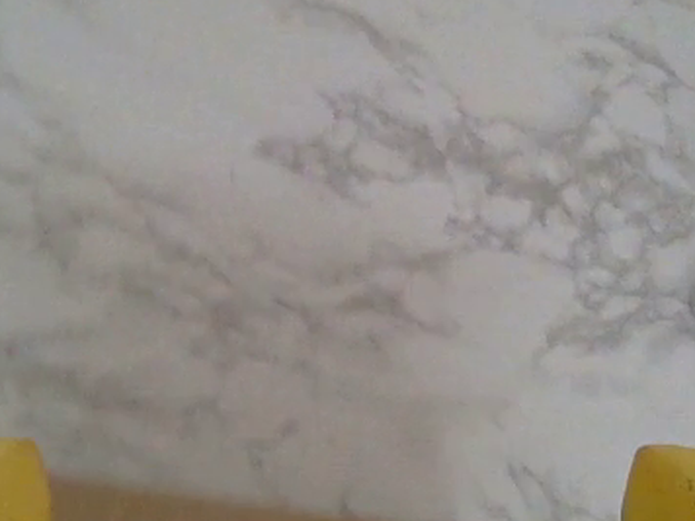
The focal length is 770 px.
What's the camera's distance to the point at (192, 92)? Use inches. It's about 15.1 inches away.
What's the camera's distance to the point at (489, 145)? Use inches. It's about 18.3 inches away.
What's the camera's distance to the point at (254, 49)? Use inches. It's about 16.0 inches away.
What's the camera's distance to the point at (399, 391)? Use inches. It's about 15.6 inches away.
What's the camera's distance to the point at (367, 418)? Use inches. It's about 15.1 inches away.
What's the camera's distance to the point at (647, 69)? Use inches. It's about 21.6 inches away.
